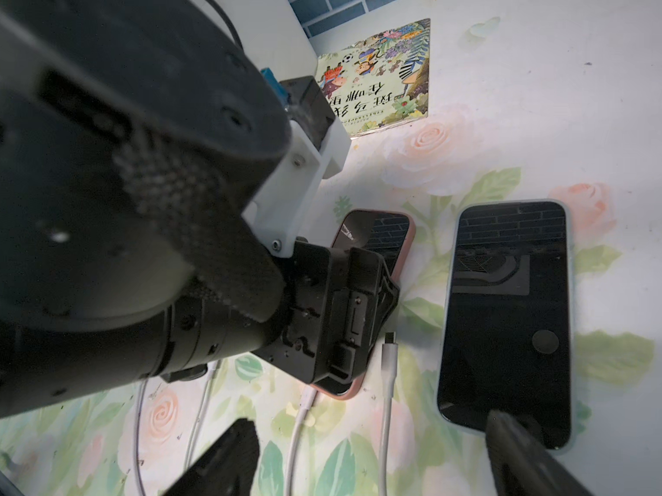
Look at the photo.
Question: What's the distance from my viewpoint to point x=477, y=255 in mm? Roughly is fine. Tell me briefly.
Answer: About 200 mm from the camera.

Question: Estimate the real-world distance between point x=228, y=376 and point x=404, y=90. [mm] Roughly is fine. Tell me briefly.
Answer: Roughly 341 mm in a straight line.

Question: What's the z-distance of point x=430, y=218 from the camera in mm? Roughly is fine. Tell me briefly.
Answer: About 245 mm from the camera.

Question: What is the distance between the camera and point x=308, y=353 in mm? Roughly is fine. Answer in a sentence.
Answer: Point x=308, y=353 sits about 145 mm away.

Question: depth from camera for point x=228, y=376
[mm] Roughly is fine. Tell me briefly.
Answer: About 277 mm from the camera.

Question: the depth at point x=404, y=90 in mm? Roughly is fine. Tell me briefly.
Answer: Depth: 342 mm.

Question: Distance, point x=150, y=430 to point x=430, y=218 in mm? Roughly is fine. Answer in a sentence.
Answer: That's roughly 325 mm.

